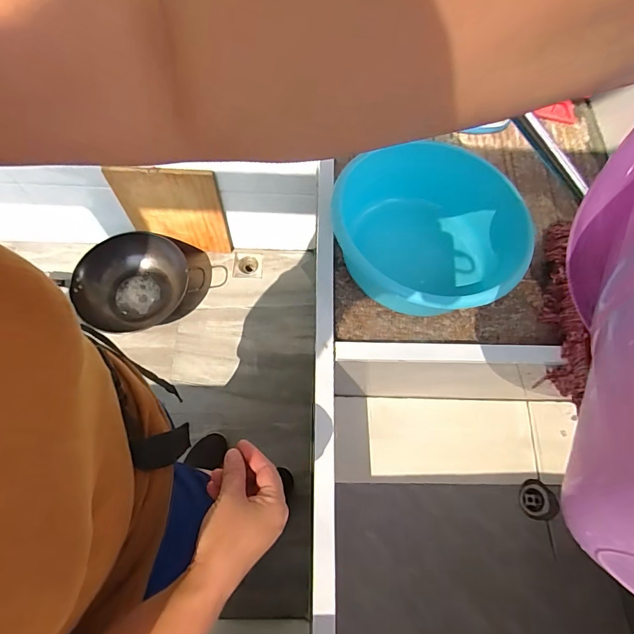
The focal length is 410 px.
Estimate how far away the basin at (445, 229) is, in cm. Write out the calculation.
Opposite edges: (333, 229), (535, 229)
True size ≈ 31.4 cm
Size in the image = 535 - 333 = 202 px
Depth = focal length · true size / size in the image = 410 · 31.4 / 202 = 63.7 cm
